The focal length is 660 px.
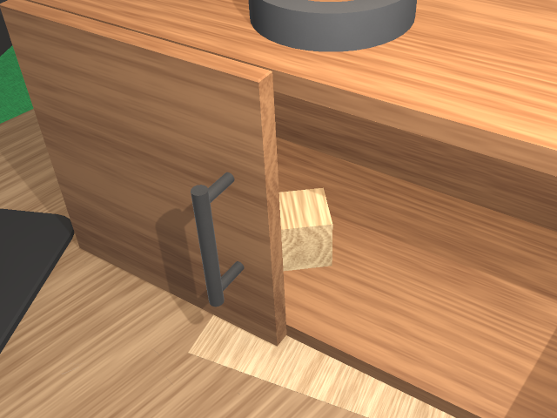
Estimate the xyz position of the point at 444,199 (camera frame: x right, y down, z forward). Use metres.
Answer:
(0.160, -0.009, 0.632)

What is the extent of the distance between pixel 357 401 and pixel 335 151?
288mm

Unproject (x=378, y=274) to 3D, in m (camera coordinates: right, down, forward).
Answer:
(0.085, 0.056, 0.560)

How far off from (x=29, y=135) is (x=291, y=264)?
1.289ft

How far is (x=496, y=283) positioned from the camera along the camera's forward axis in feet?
1.793

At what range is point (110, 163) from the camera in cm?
50.3

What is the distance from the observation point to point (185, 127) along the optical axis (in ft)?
1.401

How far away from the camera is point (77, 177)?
54.4 cm

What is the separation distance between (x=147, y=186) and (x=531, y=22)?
11.35 inches

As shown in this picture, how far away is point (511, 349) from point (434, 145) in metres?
0.205

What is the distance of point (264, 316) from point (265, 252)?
0.072m

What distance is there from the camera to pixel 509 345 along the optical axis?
0.498 m

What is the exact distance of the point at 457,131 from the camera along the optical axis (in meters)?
0.331

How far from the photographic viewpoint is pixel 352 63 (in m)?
0.379

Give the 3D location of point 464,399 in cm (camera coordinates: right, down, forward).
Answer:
(13.2, 13.5, 46.4)

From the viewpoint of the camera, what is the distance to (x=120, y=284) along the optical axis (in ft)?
1.920

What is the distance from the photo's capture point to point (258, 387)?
0.497m
